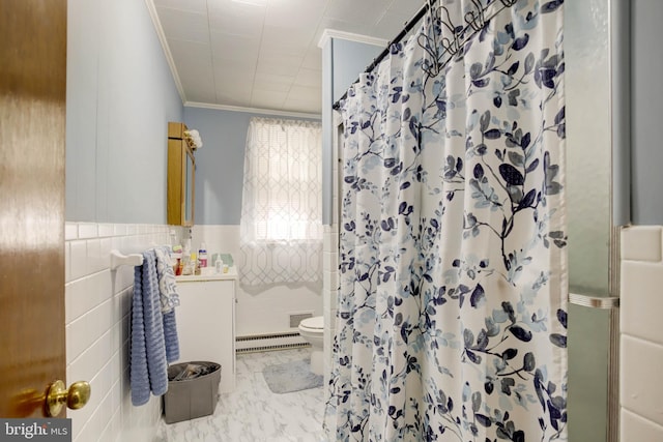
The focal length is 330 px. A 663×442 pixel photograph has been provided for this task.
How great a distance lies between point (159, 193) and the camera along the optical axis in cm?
217

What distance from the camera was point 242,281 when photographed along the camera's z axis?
11.1ft

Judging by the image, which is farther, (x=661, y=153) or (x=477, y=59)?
(x=477, y=59)

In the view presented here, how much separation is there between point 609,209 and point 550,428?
451 mm

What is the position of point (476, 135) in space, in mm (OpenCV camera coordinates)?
(359, -214, 824)

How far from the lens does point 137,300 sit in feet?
4.47

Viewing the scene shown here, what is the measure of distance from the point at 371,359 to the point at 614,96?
1.22m

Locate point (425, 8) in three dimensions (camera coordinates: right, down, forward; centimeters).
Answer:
(31, -69, 108)

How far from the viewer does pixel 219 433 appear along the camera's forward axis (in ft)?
6.72

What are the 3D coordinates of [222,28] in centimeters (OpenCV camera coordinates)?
(-68, -119, 205)

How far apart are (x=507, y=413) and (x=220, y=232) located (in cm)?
306

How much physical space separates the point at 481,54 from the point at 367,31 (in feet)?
4.94

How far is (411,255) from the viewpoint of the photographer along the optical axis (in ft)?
3.72

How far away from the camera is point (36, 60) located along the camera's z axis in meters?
0.57

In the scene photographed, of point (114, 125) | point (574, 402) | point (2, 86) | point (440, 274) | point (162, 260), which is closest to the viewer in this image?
point (2, 86)

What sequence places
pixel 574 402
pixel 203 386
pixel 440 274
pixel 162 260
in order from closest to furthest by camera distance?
pixel 574 402, pixel 440 274, pixel 162 260, pixel 203 386

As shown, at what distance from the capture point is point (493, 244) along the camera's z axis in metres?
0.81

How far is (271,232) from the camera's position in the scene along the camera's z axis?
3438mm

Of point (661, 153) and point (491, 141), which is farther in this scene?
point (491, 141)

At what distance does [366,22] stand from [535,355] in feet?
6.52

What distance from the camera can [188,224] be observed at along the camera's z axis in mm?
2826

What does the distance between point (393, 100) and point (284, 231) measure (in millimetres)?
2400
